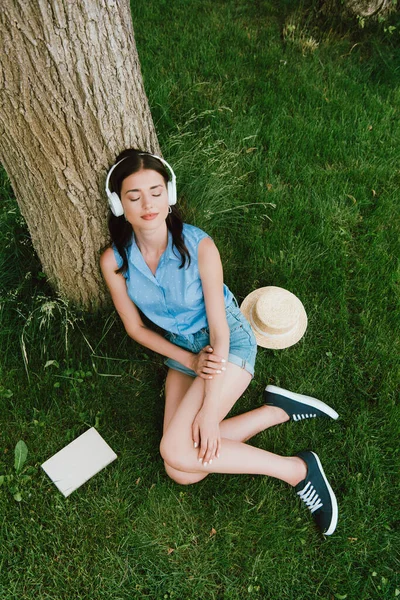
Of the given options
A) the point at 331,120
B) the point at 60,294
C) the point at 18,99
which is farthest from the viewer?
the point at 331,120

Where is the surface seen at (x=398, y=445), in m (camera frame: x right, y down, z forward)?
(1.25, 0.92, 2.98)

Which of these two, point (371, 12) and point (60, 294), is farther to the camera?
point (371, 12)

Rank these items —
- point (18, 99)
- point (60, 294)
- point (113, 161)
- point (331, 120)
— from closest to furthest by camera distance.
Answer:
point (18, 99) → point (113, 161) → point (60, 294) → point (331, 120)

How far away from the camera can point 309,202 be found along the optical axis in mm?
3871

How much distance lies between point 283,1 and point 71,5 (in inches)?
150

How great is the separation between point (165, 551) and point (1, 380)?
1485mm

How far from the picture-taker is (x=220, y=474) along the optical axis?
293cm

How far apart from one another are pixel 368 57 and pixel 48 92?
374cm

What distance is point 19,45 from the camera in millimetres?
2033

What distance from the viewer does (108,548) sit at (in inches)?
106

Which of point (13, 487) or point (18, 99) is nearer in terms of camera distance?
point (18, 99)

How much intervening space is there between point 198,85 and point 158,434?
312 centimetres

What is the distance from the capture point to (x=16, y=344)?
318cm

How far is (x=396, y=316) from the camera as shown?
11.1 ft

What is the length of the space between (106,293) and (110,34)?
5.29ft

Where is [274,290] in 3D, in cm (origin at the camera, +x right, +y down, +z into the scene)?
(52, -7, 331)

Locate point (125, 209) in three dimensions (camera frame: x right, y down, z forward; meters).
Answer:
(-0.40, -0.48, 2.53)

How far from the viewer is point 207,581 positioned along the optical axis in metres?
2.62

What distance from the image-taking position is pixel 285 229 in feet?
12.2

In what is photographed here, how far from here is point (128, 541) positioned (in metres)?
2.71

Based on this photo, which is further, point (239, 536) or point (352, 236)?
point (352, 236)

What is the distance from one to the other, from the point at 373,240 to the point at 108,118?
225 centimetres
